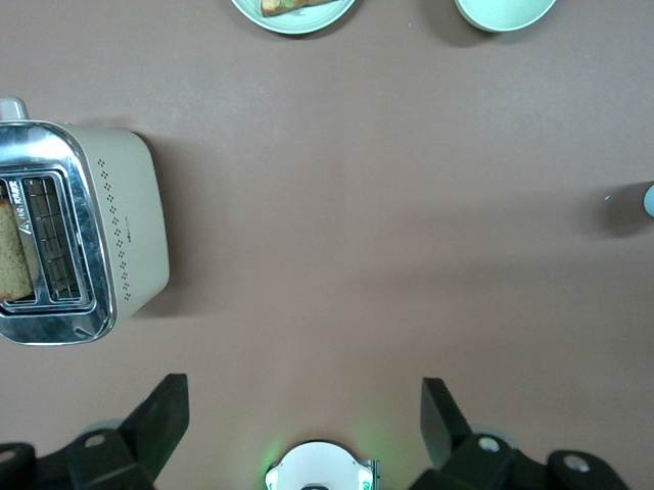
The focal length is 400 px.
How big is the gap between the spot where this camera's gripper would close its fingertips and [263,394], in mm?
550

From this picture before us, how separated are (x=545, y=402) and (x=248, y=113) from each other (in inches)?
26.36

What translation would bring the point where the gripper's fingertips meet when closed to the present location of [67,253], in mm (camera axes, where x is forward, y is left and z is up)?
(296, 297, 57)

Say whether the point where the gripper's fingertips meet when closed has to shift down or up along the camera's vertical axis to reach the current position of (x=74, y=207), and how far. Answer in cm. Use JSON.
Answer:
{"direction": "up", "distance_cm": 10.7}

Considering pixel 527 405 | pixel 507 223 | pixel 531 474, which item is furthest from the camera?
pixel 527 405

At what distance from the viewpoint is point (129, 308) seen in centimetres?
48.5

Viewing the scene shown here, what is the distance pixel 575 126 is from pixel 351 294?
407mm

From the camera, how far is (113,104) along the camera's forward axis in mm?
561

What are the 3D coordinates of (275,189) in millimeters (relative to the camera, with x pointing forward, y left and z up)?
(587, 81, 89)

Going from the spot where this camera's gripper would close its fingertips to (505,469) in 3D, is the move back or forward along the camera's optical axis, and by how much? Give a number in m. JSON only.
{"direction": "back", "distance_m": 0.068}

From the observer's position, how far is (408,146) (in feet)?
1.87

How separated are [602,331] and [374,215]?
1.370 ft

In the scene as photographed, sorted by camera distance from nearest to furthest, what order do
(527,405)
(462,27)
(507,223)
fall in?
(462,27)
(507,223)
(527,405)

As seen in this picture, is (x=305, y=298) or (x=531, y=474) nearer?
(x=531, y=474)

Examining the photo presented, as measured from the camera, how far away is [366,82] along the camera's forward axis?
1.804 ft

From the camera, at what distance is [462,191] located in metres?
0.58

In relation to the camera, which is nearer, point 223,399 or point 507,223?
point 507,223

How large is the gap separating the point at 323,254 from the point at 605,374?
20.10 inches

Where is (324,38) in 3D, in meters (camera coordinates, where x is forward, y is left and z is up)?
(0.537, 0.008, 0.288)

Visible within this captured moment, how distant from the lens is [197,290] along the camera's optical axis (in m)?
0.63

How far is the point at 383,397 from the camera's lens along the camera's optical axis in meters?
0.67

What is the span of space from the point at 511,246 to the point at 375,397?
1.088 ft

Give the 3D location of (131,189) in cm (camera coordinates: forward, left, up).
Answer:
(49.4, 25.0, 7.5)

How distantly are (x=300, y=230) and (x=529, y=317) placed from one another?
1.282ft

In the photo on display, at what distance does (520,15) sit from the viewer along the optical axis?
497 millimetres

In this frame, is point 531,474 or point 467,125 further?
point 467,125

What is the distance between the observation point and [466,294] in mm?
622
